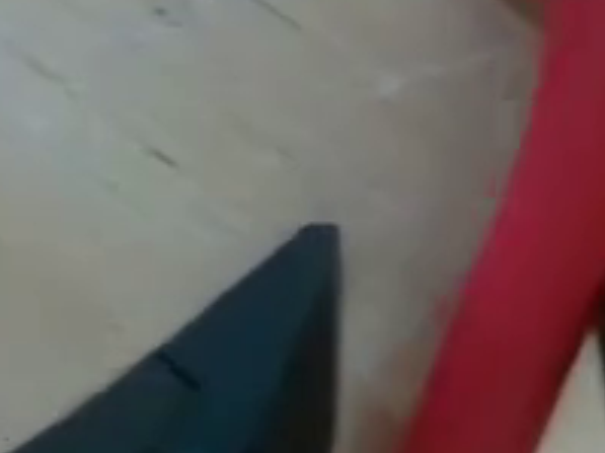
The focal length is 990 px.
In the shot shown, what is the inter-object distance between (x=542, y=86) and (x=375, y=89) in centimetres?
1.5

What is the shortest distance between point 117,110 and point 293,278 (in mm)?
21

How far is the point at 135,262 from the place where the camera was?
9.2cm

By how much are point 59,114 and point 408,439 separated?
0.143 feet

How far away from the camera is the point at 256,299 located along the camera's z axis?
0.086 metres

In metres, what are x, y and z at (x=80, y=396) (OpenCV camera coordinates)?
(-0.020, 0.015, 0.097)

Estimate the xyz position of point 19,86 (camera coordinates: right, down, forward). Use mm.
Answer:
(-24, -12, 86)

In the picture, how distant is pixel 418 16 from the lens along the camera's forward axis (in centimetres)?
8.3

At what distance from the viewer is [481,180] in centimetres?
8.8

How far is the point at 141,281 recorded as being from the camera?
0.092 m

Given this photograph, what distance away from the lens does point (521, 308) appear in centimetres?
8.3

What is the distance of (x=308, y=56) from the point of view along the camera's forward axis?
0.277 ft

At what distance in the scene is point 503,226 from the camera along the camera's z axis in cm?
8.4

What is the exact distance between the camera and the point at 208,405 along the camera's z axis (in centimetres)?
6.9

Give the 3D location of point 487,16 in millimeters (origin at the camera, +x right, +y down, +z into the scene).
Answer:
(16, -18, 83)
